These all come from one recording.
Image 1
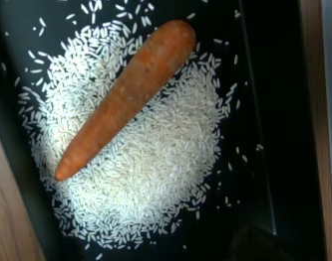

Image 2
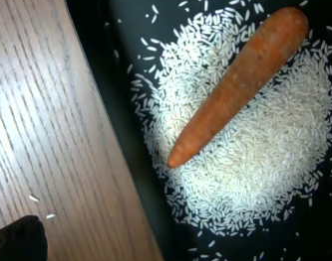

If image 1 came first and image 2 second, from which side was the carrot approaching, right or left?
Left.
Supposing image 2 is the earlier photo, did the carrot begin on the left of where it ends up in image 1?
No.
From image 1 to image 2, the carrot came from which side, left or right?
Left.
